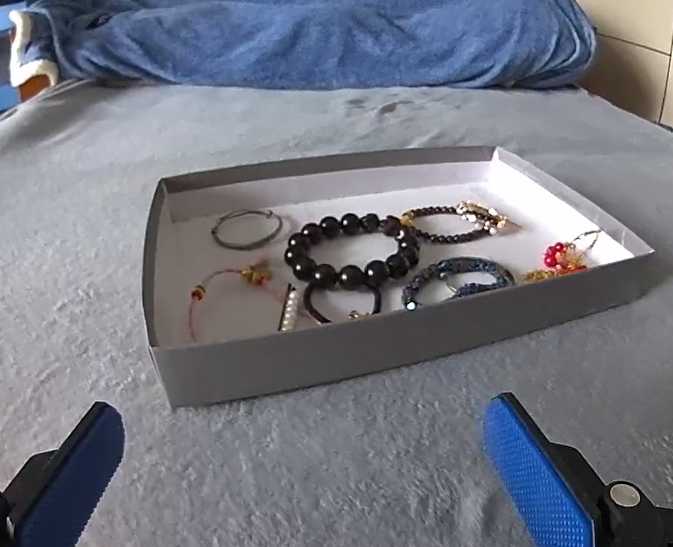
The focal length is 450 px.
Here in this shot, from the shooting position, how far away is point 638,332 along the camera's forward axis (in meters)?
0.23

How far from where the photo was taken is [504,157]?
1.219ft

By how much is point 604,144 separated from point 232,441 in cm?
68.2

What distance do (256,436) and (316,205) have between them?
21.1 cm

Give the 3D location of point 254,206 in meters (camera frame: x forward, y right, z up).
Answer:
(0.336, -0.062, 0.051)

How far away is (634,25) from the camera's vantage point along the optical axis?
1206 millimetres

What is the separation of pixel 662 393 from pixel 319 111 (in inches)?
21.26

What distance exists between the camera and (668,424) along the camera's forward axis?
16.8cm

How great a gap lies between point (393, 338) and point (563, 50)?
1.00m

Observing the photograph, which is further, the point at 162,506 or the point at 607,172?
the point at 607,172

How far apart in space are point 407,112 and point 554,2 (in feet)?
2.19

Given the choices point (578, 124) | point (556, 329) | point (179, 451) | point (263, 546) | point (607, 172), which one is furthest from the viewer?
point (578, 124)

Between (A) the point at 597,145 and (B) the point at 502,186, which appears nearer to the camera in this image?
(B) the point at 502,186

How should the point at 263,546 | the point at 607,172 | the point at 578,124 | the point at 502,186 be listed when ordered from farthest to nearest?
the point at 578,124, the point at 607,172, the point at 502,186, the point at 263,546

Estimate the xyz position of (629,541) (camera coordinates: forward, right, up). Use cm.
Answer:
(5.4, 5.1, -4.5)

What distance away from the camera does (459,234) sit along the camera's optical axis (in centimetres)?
31.4

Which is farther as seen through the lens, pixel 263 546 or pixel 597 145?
pixel 597 145

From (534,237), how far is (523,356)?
13.2 centimetres

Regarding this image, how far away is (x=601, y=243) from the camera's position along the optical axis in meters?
0.28

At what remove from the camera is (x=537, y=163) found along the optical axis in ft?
1.59

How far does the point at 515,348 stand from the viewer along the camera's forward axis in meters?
0.22

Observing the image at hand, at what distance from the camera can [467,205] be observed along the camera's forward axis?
0.33 m

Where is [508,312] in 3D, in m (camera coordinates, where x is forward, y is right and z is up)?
(0.207, 0.084, -0.019)
